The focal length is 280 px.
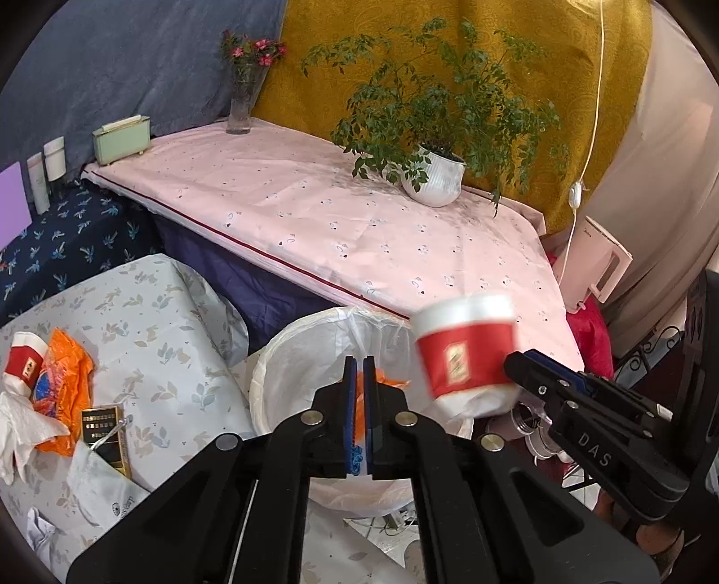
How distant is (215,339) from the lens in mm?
500

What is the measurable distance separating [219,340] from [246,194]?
0.985 ft

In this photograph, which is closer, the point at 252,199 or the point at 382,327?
the point at 382,327

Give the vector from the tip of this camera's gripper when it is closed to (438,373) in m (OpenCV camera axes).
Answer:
(0.055, 0.022, 0.051)

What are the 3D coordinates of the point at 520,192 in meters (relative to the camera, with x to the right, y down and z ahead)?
(0.522, -0.322, 0.751)

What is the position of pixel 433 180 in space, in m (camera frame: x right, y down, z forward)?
(0.172, -0.263, 0.600)

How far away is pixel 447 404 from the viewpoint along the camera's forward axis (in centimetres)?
17.6

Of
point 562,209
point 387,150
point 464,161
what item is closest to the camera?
point 387,150

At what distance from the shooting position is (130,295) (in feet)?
0.956

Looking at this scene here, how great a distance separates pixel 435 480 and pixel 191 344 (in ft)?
1.014

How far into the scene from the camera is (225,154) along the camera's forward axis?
0.648 metres

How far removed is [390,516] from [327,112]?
1.431m

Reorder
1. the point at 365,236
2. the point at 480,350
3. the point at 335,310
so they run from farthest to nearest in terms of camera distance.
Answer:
the point at 365,236
the point at 335,310
the point at 480,350

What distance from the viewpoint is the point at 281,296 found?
0.663 metres

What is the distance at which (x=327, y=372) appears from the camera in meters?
0.423

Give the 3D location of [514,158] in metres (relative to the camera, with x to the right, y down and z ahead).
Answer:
(0.456, -0.394, 0.658)

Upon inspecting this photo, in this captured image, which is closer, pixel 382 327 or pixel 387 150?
pixel 382 327

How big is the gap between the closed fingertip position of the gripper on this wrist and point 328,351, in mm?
267

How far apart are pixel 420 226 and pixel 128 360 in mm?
561

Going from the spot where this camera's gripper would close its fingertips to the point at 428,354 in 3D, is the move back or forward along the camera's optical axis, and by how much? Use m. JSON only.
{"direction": "forward", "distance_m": 0.057}

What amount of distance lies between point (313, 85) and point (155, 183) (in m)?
0.683

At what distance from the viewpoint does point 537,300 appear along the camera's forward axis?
483 mm

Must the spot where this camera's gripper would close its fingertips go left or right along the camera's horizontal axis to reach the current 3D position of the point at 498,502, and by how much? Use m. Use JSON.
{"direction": "right", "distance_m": 0.033}

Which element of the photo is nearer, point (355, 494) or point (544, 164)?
point (355, 494)

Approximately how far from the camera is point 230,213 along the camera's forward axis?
40.6cm

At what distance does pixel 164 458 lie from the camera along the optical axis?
0.175 m

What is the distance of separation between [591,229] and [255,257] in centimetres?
75.3
